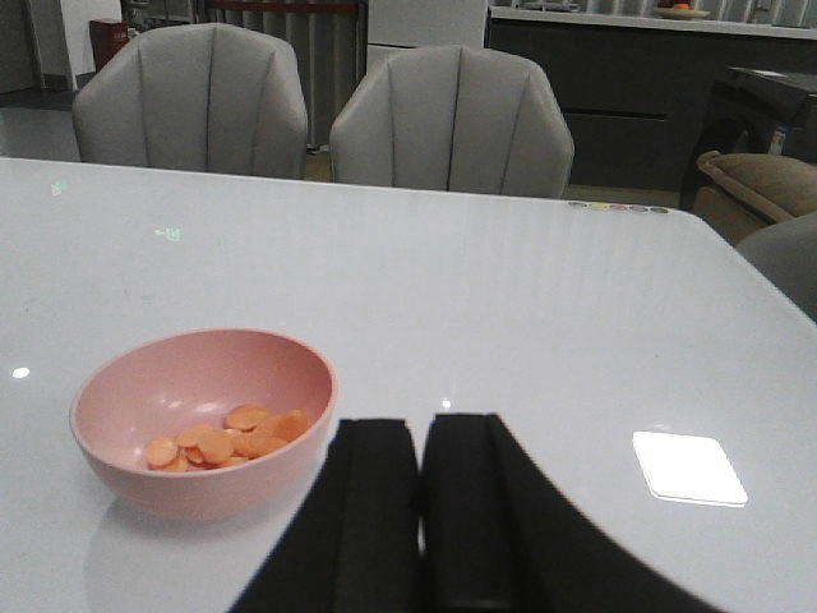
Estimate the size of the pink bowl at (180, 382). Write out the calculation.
Physical size: about 12.5 cm
Edges: (89, 462), (335, 380)
Size in pixels = sqrt((335 - 89)^2 + (462 - 380)^2) = 259 px
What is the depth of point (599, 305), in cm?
59.4
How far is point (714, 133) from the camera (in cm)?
200.4
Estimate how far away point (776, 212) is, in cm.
130.7
